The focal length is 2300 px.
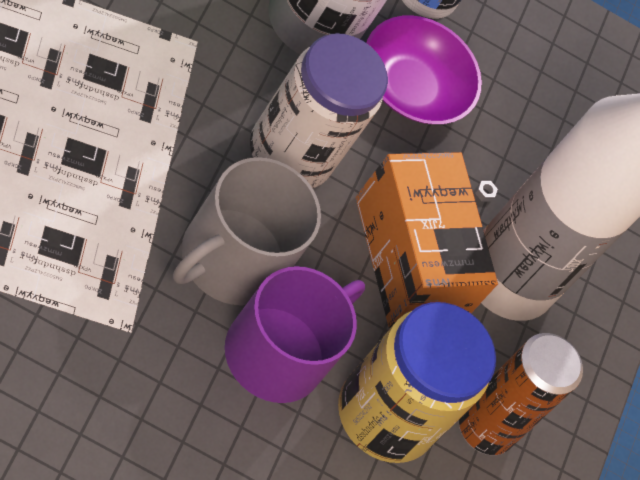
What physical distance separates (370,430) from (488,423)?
0.102 metres

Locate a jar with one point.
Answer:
(417, 382)

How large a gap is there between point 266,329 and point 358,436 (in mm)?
118

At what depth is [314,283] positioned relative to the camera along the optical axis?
185.7cm

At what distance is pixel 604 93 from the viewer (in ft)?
7.029

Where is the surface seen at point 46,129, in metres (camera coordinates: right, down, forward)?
(-0.227, -0.092, 1.907)

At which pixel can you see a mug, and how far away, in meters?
(257,218), 1.933 meters

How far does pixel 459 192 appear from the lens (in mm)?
1930

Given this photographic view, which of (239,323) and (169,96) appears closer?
(239,323)

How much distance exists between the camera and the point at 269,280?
1.826 m

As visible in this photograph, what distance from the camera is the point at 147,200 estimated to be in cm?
191.0

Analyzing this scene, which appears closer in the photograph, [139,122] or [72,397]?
[72,397]

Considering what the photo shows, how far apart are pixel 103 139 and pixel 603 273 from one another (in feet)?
1.521

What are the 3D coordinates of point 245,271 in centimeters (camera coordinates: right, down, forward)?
(-6.0, 2.5, 184.3)

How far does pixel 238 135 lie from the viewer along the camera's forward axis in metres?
1.973

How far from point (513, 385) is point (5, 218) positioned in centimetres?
42.9

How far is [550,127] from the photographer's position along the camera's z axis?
210.0 centimetres

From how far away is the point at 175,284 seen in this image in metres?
1.882

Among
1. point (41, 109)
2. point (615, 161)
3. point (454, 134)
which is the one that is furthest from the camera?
point (454, 134)
